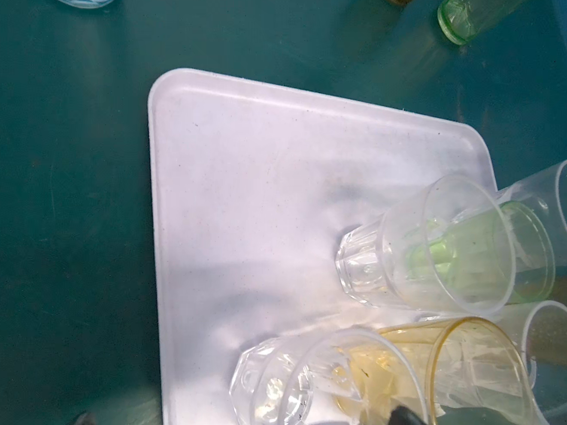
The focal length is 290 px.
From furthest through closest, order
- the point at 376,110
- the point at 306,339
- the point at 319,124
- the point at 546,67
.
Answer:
the point at 546,67
the point at 376,110
the point at 319,124
the point at 306,339

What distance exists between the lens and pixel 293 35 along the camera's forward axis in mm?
306

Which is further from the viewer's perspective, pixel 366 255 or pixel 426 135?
pixel 426 135

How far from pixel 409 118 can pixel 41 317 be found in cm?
36.6

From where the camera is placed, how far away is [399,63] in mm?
375

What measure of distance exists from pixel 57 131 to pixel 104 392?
158 millimetres

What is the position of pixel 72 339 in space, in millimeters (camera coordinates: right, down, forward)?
(-125, 69, 146)

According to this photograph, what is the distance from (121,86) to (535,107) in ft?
1.858

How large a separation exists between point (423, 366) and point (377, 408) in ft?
0.139

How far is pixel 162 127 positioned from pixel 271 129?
0.301 feet

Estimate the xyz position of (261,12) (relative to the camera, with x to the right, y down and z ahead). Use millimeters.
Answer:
(-24, -171, 293)

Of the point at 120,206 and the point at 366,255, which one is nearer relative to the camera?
the point at 120,206

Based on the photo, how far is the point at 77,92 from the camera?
0.190 meters

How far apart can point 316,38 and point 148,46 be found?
0.169 metres

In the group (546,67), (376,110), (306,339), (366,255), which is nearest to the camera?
(306,339)

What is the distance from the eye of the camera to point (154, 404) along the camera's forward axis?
15.7cm

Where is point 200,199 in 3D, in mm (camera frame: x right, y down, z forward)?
(-63, -8, 208)

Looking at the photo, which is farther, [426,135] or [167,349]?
[426,135]

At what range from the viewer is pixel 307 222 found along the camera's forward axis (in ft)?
0.817

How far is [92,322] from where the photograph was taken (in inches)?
6.04

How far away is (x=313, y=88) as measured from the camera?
0.299 metres

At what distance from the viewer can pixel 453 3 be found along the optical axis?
1.389ft

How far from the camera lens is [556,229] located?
0.864 ft
